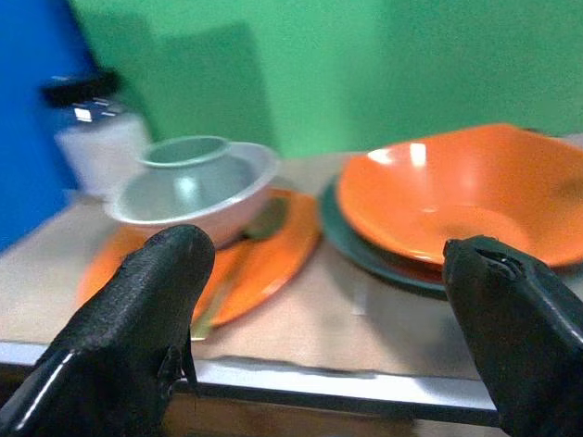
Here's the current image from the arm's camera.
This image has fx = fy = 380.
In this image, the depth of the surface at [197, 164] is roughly three hundred millimetres.
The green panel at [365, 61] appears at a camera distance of four hundred fifteen millimetres.
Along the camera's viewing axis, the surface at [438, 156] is three hundred twenty-six millimetres out.
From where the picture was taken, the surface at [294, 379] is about two hundred twenty-two millimetres away.
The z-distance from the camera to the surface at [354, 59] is four hundred seventeen millimetres.
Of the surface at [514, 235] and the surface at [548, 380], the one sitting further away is the surface at [514, 235].
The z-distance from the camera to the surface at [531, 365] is sixty-five millimetres.
